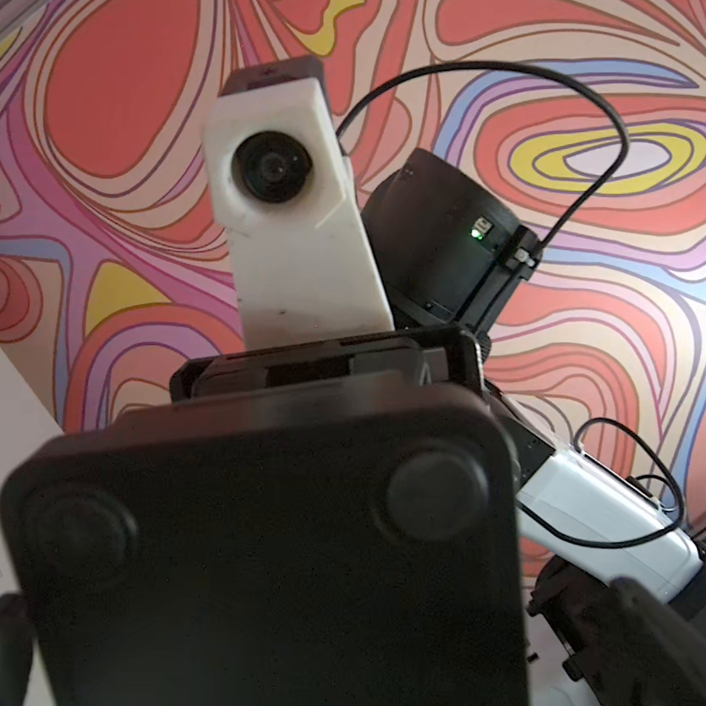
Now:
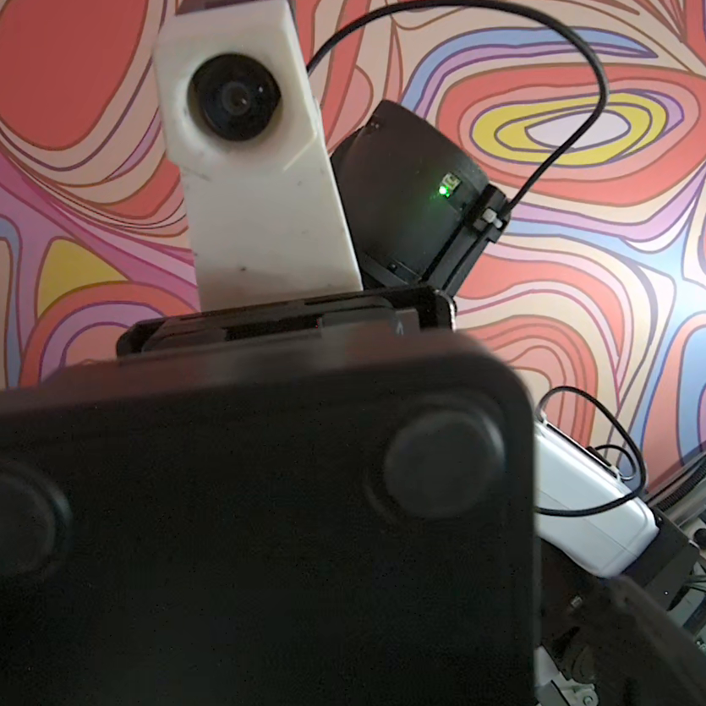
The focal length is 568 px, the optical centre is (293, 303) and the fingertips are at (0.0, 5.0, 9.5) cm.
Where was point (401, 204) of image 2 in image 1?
[434, 246]
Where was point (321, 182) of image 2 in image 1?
[353, 234]
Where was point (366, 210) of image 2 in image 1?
[400, 250]
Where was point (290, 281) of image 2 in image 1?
[325, 322]
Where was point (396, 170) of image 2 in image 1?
[429, 214]
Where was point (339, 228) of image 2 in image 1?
[371, 275]
